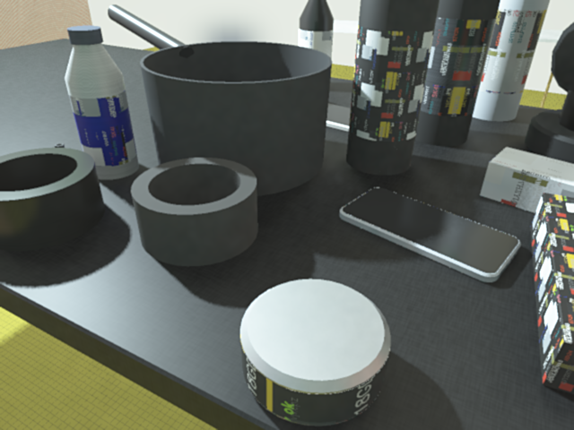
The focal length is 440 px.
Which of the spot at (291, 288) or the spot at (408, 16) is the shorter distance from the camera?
The spot at (291, 288).
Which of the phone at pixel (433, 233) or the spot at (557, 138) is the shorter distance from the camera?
The phone at pixel (433, 233).
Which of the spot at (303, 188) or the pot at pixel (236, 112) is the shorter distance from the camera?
The pot at pixel (236, 112).
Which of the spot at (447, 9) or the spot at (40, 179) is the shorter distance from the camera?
The spot at (40, 179).
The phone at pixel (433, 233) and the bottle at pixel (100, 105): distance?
0.338 meters.
